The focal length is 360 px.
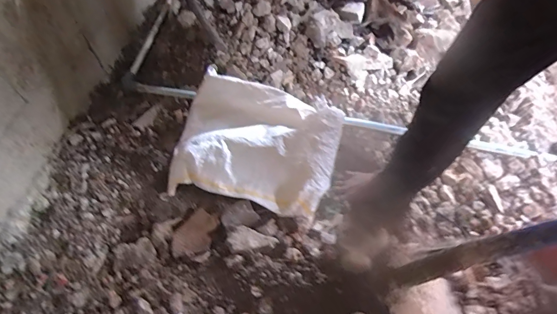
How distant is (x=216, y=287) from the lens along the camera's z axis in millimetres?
802

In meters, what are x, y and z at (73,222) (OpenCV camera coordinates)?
(-0.523, 0.166, 0.926)

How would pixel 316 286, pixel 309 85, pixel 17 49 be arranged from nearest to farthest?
pixel 316 286 → pixel 17 49 → pixel 309 85

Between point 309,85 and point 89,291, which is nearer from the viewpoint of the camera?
point 89,291

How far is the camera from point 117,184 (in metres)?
1.012

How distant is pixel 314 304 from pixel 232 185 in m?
0.342

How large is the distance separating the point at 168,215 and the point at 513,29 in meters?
0.854

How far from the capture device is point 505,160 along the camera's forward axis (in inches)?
39.75

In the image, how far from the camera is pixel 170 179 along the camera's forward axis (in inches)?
38.32

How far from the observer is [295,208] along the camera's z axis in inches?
34.88

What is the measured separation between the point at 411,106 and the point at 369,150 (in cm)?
20.9

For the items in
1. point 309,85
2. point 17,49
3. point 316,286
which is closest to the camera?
point 316,286

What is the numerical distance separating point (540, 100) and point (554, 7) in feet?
2.213

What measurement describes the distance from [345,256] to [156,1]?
1.163 meters

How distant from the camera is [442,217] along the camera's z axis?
3.086ft

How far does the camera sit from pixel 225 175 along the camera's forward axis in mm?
916

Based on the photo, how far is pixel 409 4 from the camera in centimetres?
128.6

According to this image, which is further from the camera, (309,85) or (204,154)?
(309,85)

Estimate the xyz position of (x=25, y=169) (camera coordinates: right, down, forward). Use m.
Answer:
(-0.652, 0.032, 0.938)

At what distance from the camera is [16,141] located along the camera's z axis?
2.998ft

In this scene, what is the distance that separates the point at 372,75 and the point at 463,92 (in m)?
0.527

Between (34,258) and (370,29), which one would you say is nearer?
(34,258)

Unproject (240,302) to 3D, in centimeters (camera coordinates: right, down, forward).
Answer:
(-8.3, 31.4, 78.7)
